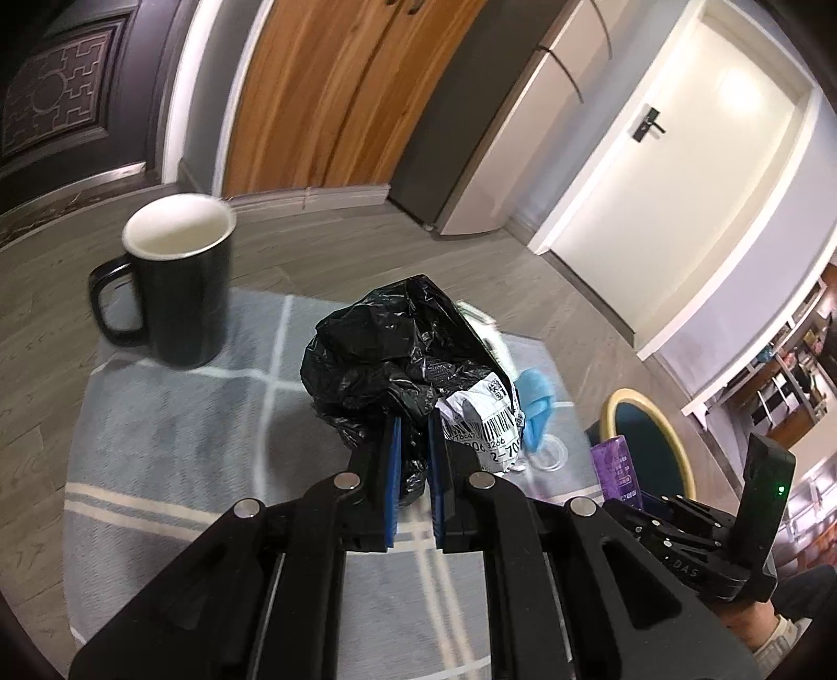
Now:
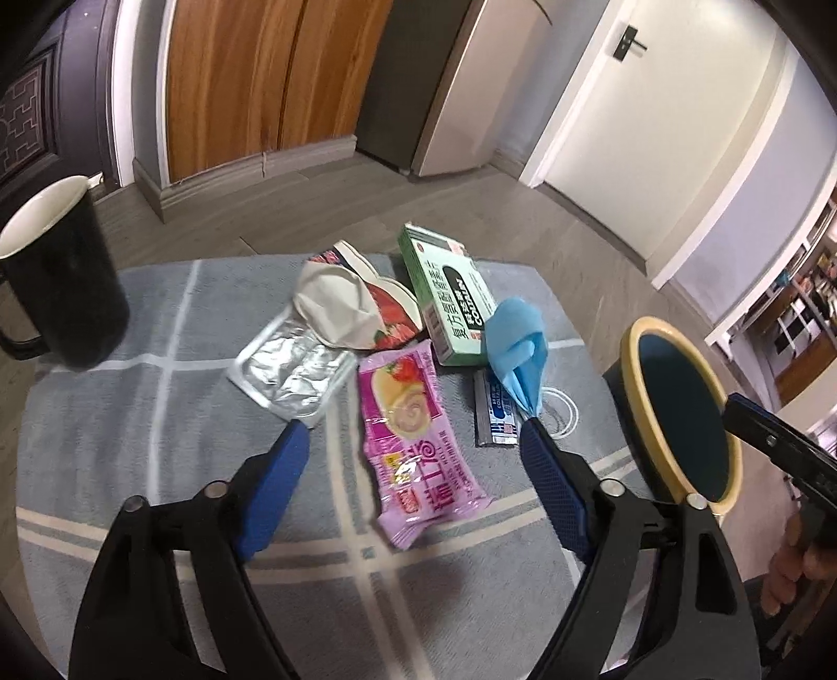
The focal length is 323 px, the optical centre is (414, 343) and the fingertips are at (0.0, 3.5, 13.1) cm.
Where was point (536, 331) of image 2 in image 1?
[548, 396]
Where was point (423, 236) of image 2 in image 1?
[473, 313]
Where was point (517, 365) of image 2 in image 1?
[531, 416]
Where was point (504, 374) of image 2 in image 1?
[525, 421]
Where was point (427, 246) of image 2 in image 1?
[472, 321]
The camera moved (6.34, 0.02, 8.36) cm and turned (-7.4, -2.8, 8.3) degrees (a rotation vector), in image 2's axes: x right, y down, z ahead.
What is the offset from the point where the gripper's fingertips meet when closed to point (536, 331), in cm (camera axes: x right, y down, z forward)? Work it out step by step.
Same point in image 1: (548, 396)
Lens distortion: too large to triangulate
Estimated depth ≈ 17.8 cm
Right of the camera ≈ 7.1 cm
Down from the camera ≈ -0.7 cm
Offset = (right, down, depth) - fingertips = (7.1, -0.7, 17.8) - (0.0, 3.5, 13.1) = (7.1, -4.2, 4.7) cm
Between the fingers? no
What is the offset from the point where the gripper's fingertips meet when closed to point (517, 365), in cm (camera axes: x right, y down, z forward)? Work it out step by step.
Same point in image 1: (531, 416)
Lens distortion: too large to triangulate
Estimated depth ≈ 18.3 cm
Right of the camera ≈ 6.0 cm
Down from the camera ≈ 1.3 cm
Offset = (right, down, depth) - fingertips = (6.0, 1.3, 18.3) - (0.0, 3.5, 13.1) = (6.0, -2.2, 5.2) cm
Between the fingers? no
